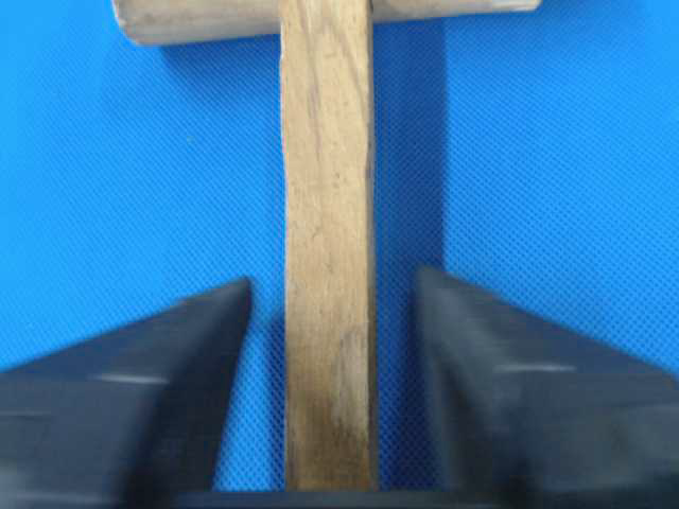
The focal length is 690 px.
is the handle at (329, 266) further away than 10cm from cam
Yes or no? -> Yes.
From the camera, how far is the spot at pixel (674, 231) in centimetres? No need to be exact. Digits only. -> 17
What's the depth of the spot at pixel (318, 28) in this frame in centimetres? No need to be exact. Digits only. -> 16
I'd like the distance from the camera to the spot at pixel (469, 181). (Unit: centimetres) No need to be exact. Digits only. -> 18
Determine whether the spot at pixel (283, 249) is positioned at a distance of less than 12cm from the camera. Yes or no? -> No.
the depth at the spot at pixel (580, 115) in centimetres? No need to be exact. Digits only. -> 18
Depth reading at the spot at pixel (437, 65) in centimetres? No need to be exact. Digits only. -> 20
